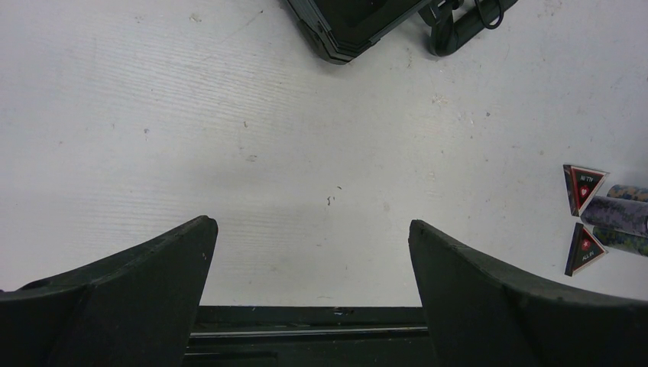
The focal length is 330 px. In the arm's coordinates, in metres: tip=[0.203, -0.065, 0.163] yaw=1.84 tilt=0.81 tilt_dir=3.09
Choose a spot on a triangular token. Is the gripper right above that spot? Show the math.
Triangular token: at (584, 179)
Where the gripper would land: (263, 184)
Error right in the picture ≈ 0.395 m
Error up in the picture ≈ -0.004 m
Picture right, in the arm's axes = (cos(yaw), sin(yaw)) = (cos(1.84), sin(1.84)) = (-0.266, 0.964)
Picture up, in the arm's axes = (-sin(yaw), cos(yaw)) = (-0.964, -0.266)
Move = error right × picture right + error up × picture up = 0.395 × (-0.266, 0.964) + (-0.004) × (-0.964, -0.266) = (-0.101, 0.382) m
New position = tip + move = (0.203, -0.065) + (-0.101, 0.382) = (0.102, 0.317) m
Distance to move = √((-0.101)² + 0.382²) = 0.395 m
Lined up (within 0.02 m)? 0.395 ≥ 0.02, so no
